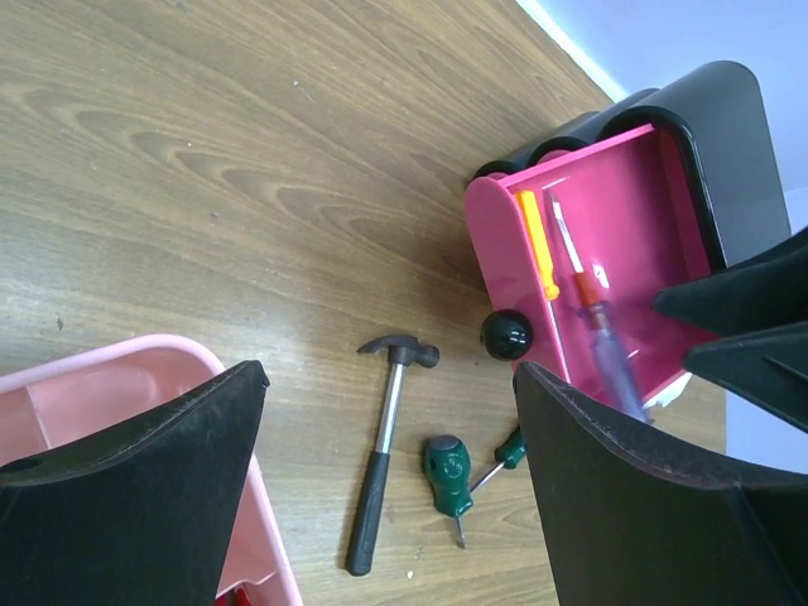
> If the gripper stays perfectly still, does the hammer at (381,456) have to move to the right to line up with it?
yes
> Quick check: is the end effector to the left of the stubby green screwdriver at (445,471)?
yes
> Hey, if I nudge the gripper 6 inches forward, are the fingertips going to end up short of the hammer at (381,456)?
no
